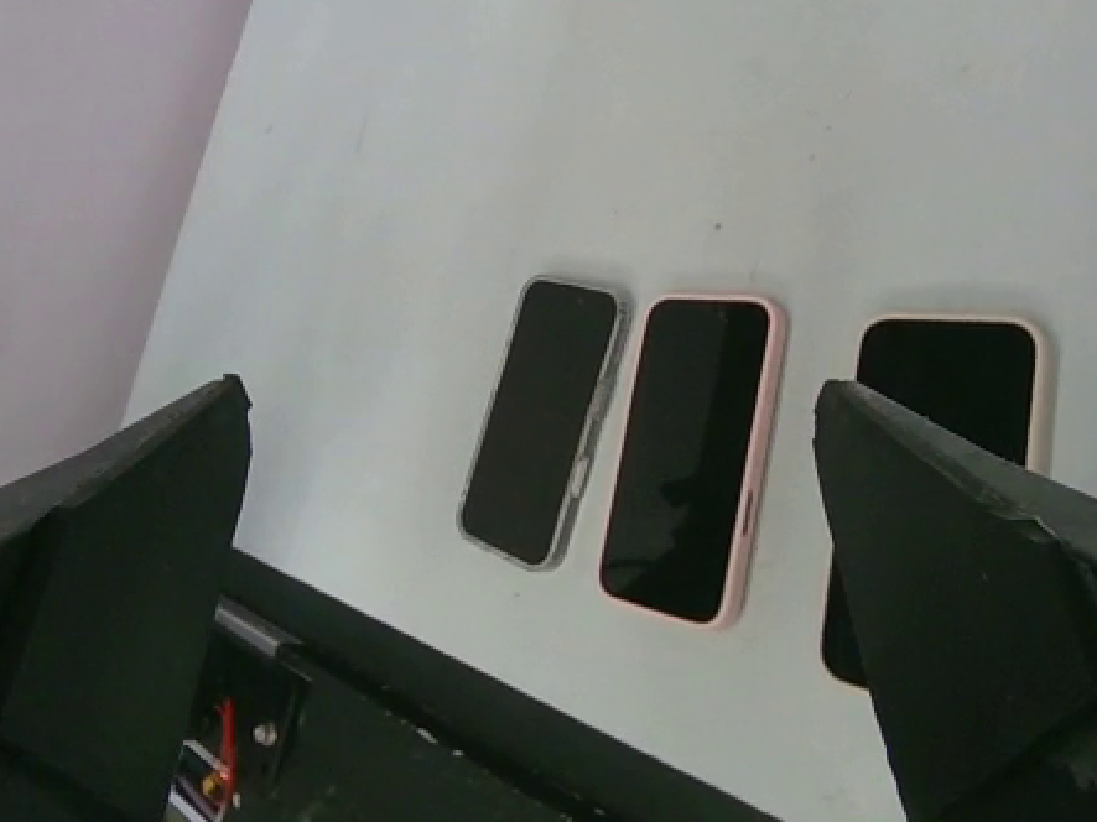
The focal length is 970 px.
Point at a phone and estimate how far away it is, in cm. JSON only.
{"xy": [697, 429], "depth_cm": 44.4}
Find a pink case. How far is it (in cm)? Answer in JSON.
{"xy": [736, 578], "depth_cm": 41.3}
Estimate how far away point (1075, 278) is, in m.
0.362
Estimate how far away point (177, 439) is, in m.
0.118
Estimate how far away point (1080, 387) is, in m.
0.351
